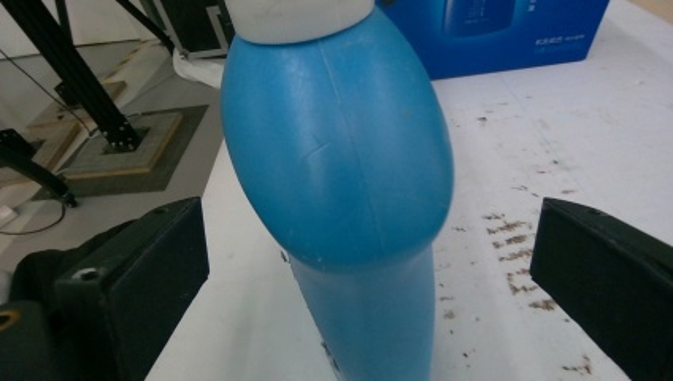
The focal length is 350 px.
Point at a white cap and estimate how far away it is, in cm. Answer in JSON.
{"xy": [272, 21], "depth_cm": 6.6}
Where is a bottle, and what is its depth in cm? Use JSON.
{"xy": [335, 126], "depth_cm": 6.7}
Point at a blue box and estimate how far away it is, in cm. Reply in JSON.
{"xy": [470, 35], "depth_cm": 33.9}
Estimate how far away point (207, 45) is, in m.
1.869
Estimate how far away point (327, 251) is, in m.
0.070
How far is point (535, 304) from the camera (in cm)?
19.5
